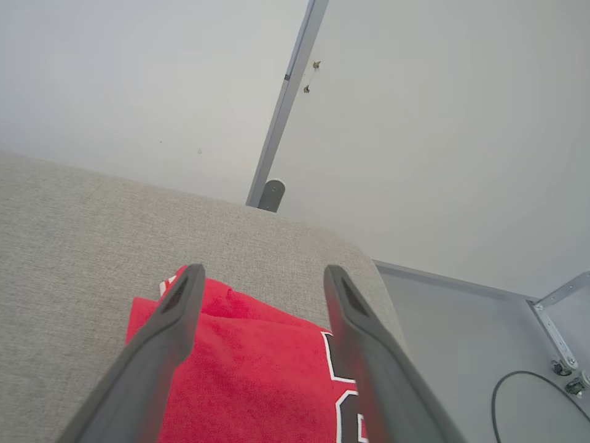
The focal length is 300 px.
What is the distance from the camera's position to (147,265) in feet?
0.894

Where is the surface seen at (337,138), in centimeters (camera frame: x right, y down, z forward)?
(8.7, -17.1, 63.9)

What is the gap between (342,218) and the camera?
0.787m

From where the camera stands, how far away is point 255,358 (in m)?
0.217

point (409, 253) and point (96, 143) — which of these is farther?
point (409, 253)

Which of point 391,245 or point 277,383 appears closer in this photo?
point 277,383

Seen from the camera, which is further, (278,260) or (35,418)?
(278,260)

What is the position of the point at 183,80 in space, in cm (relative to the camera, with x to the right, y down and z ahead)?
(-16.7, -21.2, 43.6)

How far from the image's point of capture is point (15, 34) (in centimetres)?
34.9

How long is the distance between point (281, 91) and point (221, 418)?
47.2 centimetres

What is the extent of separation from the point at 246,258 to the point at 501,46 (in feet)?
2.003

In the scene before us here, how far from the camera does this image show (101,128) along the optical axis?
45.6cm

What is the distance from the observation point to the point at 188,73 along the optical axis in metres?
0.432

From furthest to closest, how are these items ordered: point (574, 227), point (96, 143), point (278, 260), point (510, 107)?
point (574, 227) → point (510, 107) → point (96, 143) → point (278, 260)

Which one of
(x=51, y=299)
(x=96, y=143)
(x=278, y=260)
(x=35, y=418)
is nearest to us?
(x=35, y=418)

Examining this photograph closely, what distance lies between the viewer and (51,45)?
36.8 centimetres

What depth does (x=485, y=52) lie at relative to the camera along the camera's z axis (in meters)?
0.581

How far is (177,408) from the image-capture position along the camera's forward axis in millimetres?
176

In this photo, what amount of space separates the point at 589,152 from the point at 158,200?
0.905m

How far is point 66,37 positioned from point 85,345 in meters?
0.408

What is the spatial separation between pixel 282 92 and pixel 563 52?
54.6 cm

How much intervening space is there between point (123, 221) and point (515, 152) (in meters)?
0.816

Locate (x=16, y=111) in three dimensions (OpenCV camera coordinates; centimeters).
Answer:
(-42.5, -16.9, 40.9)
